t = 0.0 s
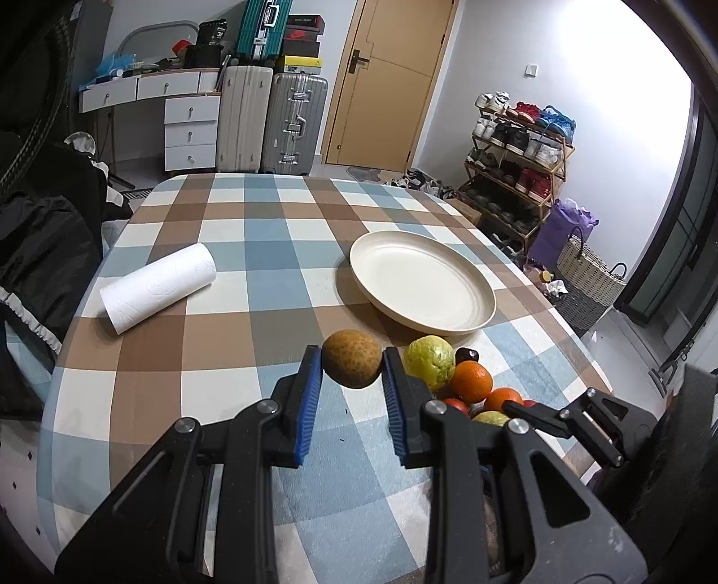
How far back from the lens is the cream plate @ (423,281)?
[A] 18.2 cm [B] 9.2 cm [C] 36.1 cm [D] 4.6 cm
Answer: C
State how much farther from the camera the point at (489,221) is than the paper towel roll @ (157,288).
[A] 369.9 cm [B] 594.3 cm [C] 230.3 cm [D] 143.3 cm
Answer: D
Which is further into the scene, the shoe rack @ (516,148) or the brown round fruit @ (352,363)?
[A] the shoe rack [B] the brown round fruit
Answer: A
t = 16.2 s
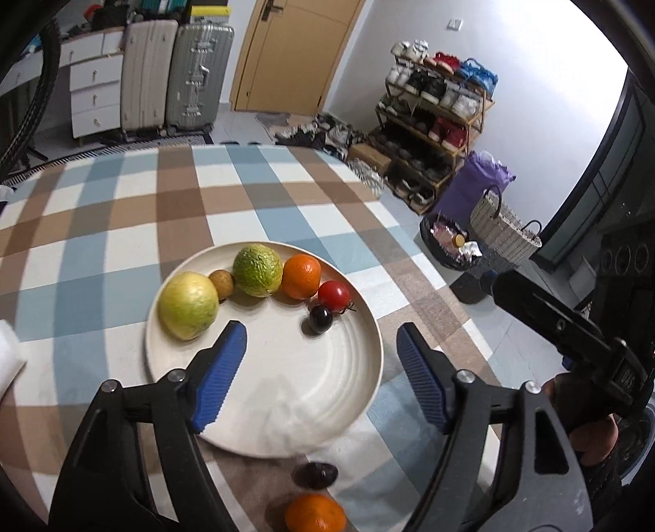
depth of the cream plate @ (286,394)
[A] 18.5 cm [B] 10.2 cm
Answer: A
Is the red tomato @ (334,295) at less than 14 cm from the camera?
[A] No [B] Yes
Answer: A
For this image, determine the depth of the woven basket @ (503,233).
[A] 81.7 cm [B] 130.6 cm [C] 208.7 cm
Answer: A
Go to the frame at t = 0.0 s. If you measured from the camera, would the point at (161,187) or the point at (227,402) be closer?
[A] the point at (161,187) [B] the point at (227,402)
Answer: B
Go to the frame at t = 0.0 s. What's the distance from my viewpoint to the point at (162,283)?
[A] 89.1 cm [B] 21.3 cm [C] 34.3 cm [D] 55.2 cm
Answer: B
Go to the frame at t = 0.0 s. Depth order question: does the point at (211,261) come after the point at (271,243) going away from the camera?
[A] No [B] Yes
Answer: A
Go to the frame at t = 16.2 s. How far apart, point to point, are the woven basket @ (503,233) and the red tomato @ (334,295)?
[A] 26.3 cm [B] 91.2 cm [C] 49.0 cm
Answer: B
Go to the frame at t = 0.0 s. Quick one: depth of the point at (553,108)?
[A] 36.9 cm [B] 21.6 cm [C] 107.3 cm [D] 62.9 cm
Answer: C
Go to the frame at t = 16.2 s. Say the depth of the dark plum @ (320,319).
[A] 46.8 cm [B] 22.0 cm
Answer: B
